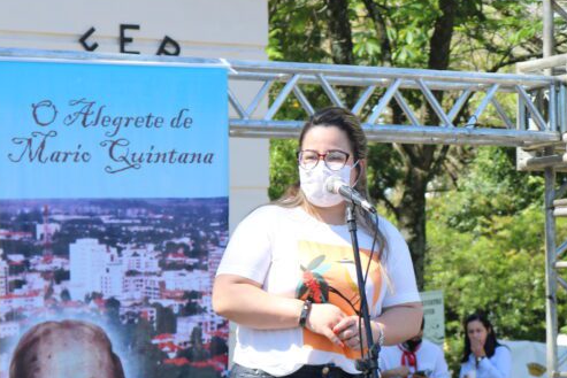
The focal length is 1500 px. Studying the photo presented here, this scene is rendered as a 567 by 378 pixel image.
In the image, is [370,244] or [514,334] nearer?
[370,244]

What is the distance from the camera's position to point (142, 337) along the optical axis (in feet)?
24.7

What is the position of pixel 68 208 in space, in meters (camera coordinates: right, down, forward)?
(-1.04, 0.10, 7.37)

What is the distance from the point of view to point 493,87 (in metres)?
8.69

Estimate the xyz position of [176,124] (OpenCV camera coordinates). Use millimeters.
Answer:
(-534, -321, 7596)

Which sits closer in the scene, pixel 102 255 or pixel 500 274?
pixel 102 255

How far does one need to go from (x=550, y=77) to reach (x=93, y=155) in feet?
9.45

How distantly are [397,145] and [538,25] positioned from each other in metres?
2.74

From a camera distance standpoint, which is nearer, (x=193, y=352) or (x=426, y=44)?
(x=193, y=352)

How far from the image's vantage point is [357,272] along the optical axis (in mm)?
3946

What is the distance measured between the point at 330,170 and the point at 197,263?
364 cm

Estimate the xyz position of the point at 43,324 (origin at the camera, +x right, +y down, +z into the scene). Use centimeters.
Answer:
(-115, 65, 728)

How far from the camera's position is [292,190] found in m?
4.28

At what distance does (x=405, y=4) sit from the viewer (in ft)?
60.4

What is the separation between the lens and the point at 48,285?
7.34 metres

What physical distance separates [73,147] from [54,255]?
0.53 metres

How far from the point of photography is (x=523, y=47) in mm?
20240

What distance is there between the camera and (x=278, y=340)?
4.00m

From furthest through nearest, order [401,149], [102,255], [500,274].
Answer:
[500,274] → [401,149] → [102,255]

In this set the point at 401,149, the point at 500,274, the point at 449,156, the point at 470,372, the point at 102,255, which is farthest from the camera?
the point at 500,274

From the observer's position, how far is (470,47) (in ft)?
64.7

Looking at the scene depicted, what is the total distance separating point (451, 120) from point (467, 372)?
414 centimetres

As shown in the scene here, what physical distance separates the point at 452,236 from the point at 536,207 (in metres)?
2.24
